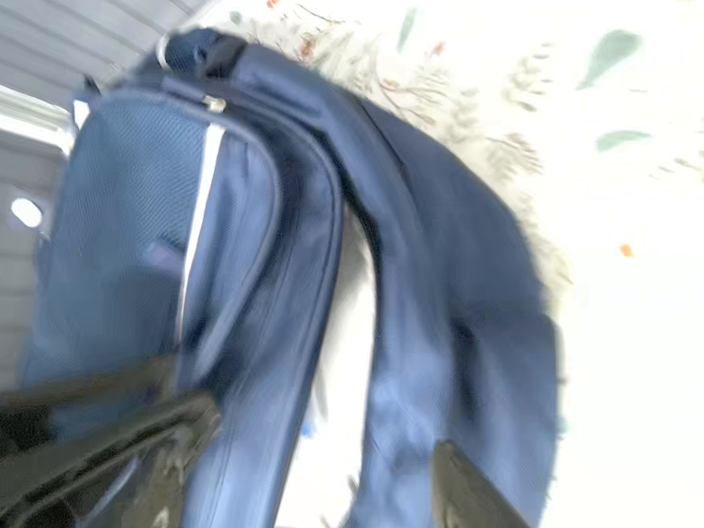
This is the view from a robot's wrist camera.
**What vertical offset, in the gripper frame, lies between the bag at 227,157 and the gripper's approach axis? Use millimetres.**
Up: 44 millimeters

**How far should the hand move laterally to line up with the bag at 227,157? Use millimetres.**
Left: 39 millimeters

**How far must you still advance to be level with the bag at 227,157? Use millimetres.**
126 millimeters

